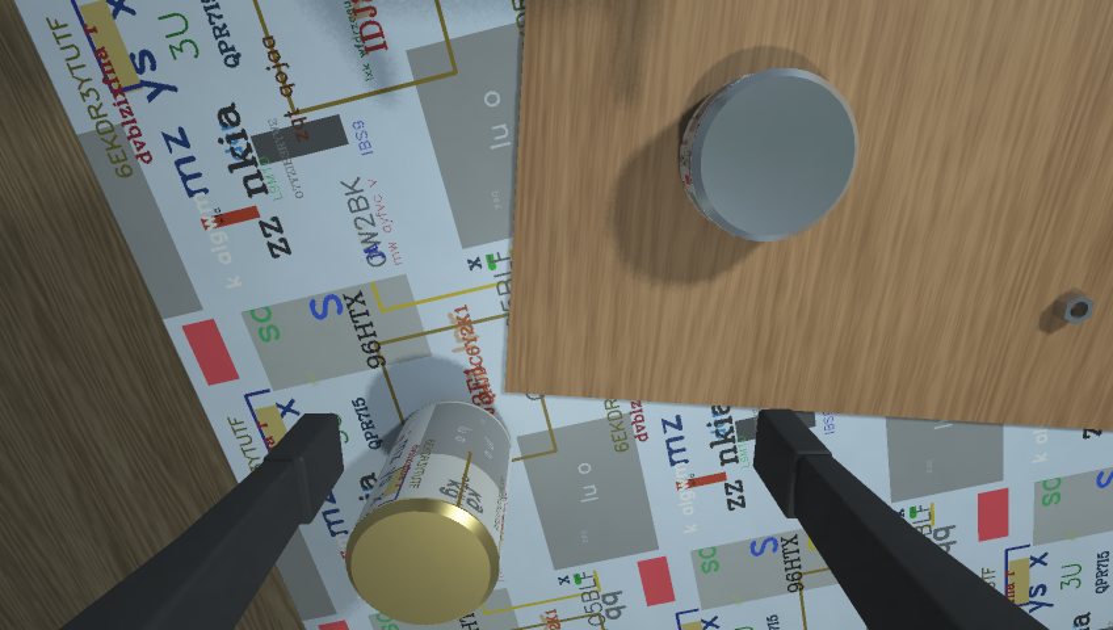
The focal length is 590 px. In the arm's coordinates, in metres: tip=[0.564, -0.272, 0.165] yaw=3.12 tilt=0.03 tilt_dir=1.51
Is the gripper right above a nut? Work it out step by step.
Nut: at (1079, 310)
Spot straight below the gripper: (548, 251)
Gap right in the picture ~ 0.320 m
Gap up in the picture ~ -0.036 m
Picture right, in the arm's axes = (cos(yaw), sin(yaw)) = (cos(3.12), sin(3.12)) = (-1.000, 0.022)
Picture up, in the arm's axes = (-sin(yaw), cos(yaw)) = (-0.022, -1.000)
Move = gap right * picture right + gap up * picture up = 0.320 * (-1.000, 0.022) + (-0.036) * (-0.022, -1.000) = (-0.319, 0.043) m
New position = tip + move = (0.564, -0.272) + (-0.319, 0.043) = (0.245, -0.229) m
Distance to move = sqrt((-0.319)**2 + 0.043**2) = 0.322 m
Lined up (within 0.02 m)? 0.322 >= 0.02, so no
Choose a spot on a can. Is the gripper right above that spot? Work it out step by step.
Can: at (435, 517)
Spot straight below the gripper: (548, 251)
Gap right in the picture ~ -0.053 m
Gap up in the picture ~ -0.101 m
Picture right, in the arm's axes = (cos(yaw), sin(yaw)) = (cos(3.12), sin(3.12)) = (-1.000, 0.022)
Picture up, in the arm's axes = (-sin(yaw), cos(yaw)) = (-0.022, -1.000)
Move = gap right * picture right + gap up * picture up = -0.053 * (-1.000, 0.022) + (-0.101) * (-0.022, -1.000) = (0.055, 0.100) m
New position = tip + move = (0.564, -0.272) + (0.055, 0.100) = (0.619, -0.172) m
Distance to move = sqrt(0.055**2 + 0.100**2) = 0.114 m
Lined up (within 0.02 m)? 0.114 >= 0.02, so no
